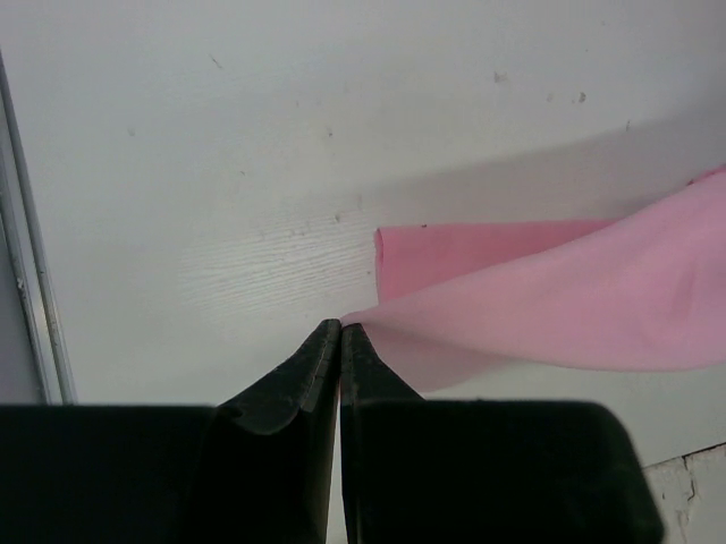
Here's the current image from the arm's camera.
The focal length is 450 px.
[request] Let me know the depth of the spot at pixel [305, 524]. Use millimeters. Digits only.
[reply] 73
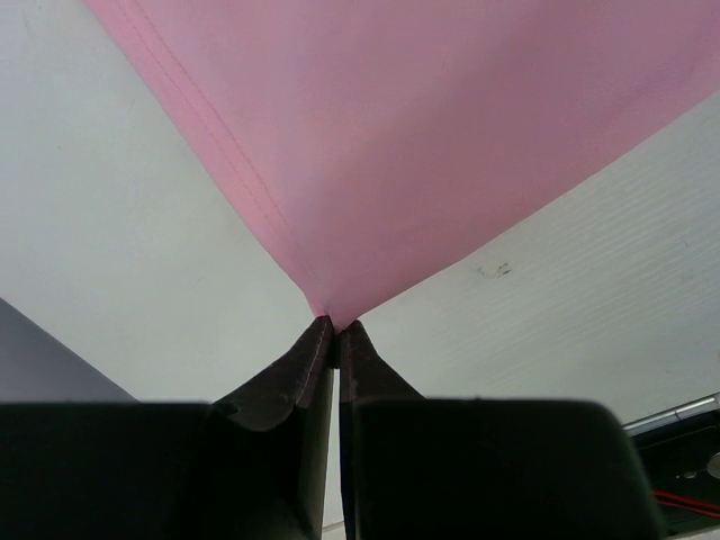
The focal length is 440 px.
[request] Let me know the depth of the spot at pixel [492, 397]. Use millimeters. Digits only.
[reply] 275
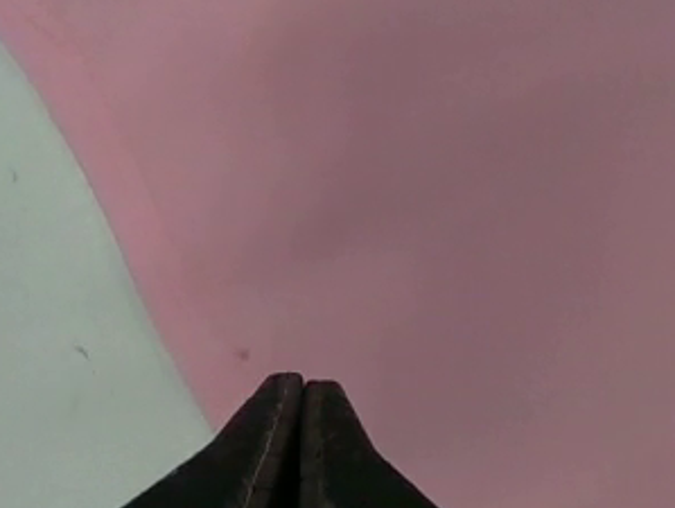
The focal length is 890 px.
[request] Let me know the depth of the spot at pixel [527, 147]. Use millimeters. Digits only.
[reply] 237
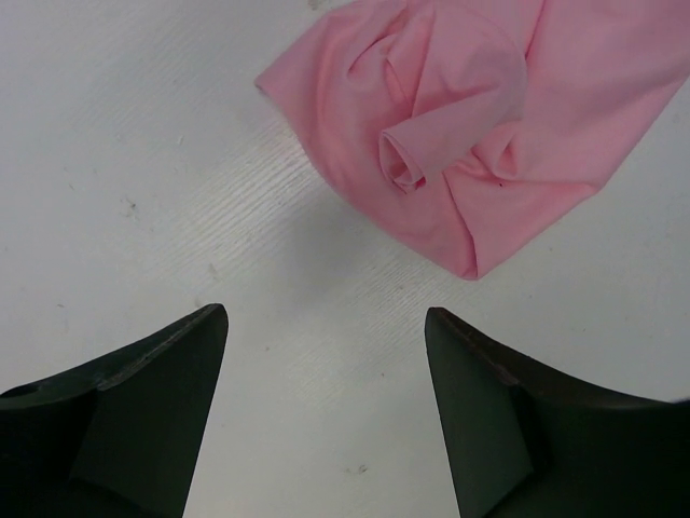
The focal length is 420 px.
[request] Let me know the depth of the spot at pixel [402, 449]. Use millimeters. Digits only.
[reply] 348
